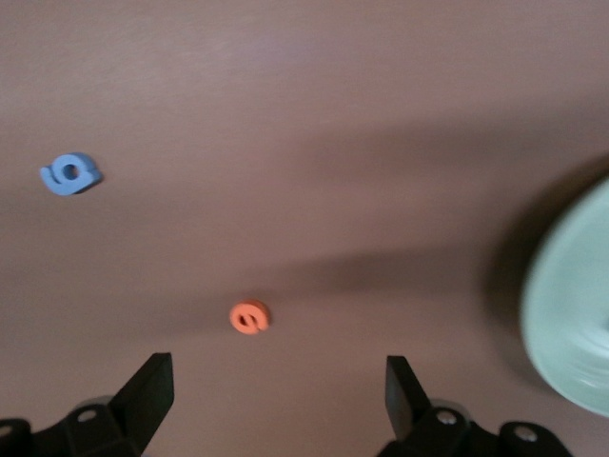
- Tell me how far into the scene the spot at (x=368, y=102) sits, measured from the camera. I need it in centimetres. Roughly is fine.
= 22
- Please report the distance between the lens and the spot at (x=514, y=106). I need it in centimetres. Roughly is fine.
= 22
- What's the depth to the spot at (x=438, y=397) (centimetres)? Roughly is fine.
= 30
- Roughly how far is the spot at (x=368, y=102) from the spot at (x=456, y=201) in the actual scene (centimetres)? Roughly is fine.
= 9
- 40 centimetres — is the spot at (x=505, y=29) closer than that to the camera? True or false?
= true
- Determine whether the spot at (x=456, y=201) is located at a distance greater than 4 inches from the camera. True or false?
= true
